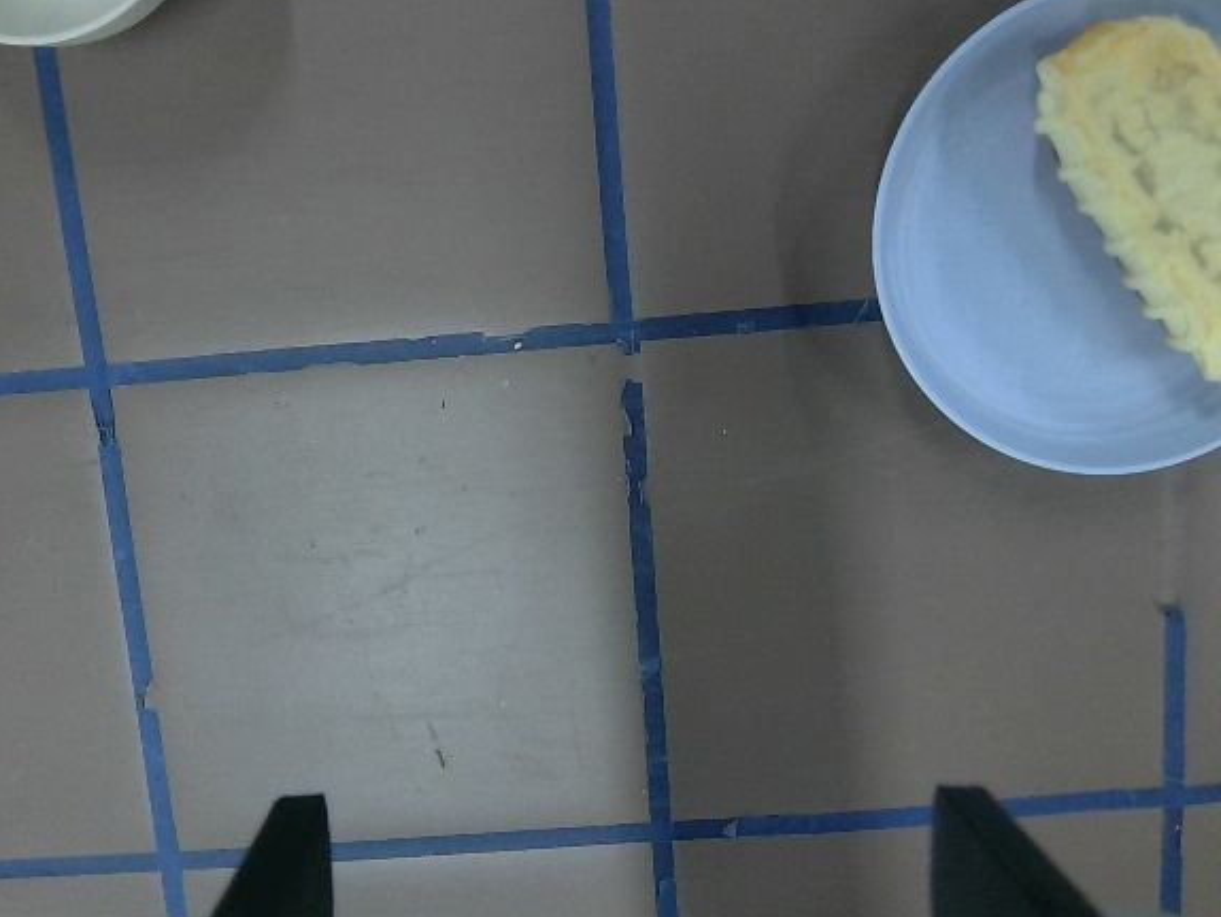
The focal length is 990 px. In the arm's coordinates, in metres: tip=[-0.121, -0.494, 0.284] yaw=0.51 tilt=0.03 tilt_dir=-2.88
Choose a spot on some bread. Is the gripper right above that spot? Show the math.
Bread: at (1128, 101)
Spot straight below the gripper: (594, 518)
Offset right in the image ~ 0.206 m
Offset up in the image ~ 0.165 m
Image right, in the arm's axes = (cos(yaw), sin(yaw)) = (cos(0.51), sin(0.51)) = (0.873, 0.488)
Image up, in the arm's axes = (-sin(yaw), cos(yaw)) = (-0.488, 0.873)
Move = offset right * image right + offset up * image up = 0.206 * (0.873, 0.488) + 0.165 * (-0.488, 0.873) = (0.099, 0.245) m
Target = tip + move = (-0.121, -0.494) + (0.099, 0.245) = (-0.022, -0.249) m
Distance to move = sqrt(0.099**2 + 0.245**2) = 0.264 m
Lined up (within 0.02 m)? 0.264 >= 0.02, so no
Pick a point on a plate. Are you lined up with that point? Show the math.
Plate: at (1015, 324)
Spot straight below the gripper: (594, 518)
Offset right in the image ~ 0.185 m
Offset up in the image ~ 0.082 m
Image right, in the arm's axes = (cos(yaw), sin(yaw)) = (cos(0.51), sin(0.51)) = (0.873, 0.488)
Image up, in the arm's axes = (-sin(yaw), cos(yaw)) = (-0.488, 0.873)
Move = offset right * image right + offset up * image up = 0.185 * (0.873, 0.488) + 0.082 * (-0.488, 0.873) = (0.121, 0.162) m
Target = tip + move = (-0.121, -0.494) + (0.121, 0.162) = (0.000, -0.332) m
Distance to move = sqrt(0.121**2 + 0.162**2) = 0.202 m
Lined up (within 0.02 m)? 0.202 >= 0.02, so no
